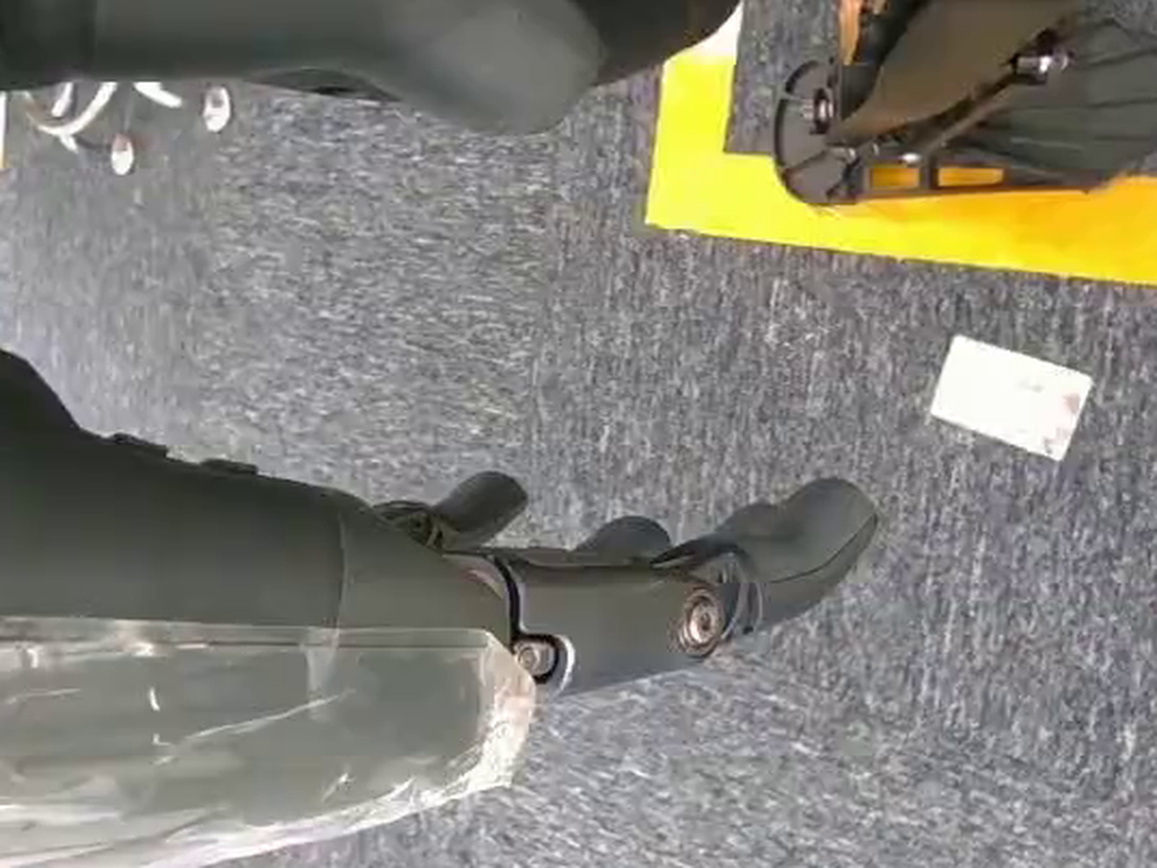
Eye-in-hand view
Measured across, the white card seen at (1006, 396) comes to fifty-four millimetres.
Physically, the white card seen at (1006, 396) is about eighty-three millimetres in length.
